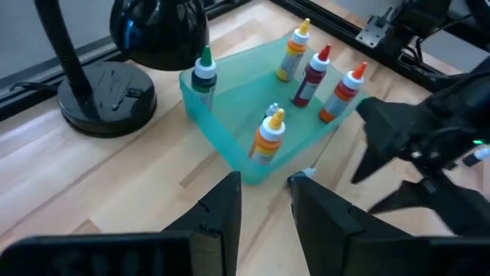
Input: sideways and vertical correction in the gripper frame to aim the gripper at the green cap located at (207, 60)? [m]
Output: You'd move 0.062 m to the left and 0.044 m up.
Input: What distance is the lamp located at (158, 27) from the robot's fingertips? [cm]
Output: Approximately 25.2 cm.
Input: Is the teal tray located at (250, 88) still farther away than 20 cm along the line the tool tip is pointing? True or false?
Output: true
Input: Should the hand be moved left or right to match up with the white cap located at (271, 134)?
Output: Going by the photo, right.
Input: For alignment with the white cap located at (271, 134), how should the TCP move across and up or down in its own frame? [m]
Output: To line the gripper up with the white cap located at (271, 134) in its own frame, it should move 0.017 m to the right and 0.034 m down.
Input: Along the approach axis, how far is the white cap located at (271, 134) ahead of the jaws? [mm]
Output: That'd be 170 mm.
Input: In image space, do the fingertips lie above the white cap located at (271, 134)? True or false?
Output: False.
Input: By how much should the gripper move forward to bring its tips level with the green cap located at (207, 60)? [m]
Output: 0.236 m along the approach axis.
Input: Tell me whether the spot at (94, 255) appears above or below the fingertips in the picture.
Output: In the picture, the spot at (94, 255) is below the fingertips.
